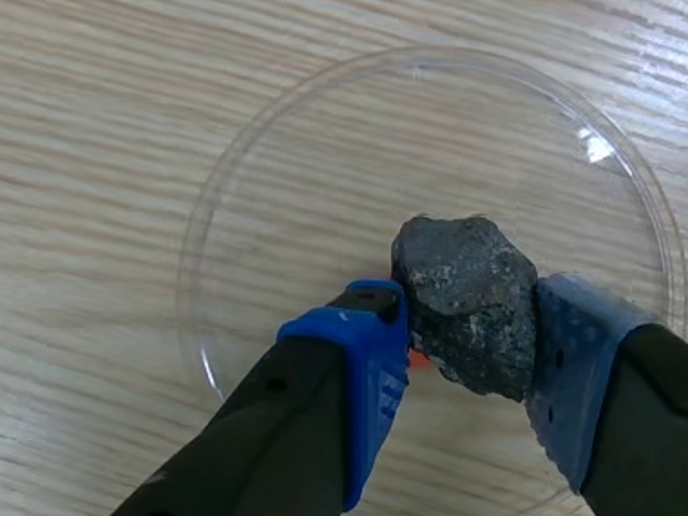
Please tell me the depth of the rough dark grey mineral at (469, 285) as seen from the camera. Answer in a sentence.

The depth is 13.8 centimetres.

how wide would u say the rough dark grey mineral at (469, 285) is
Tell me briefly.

2.4 centimetres or so.

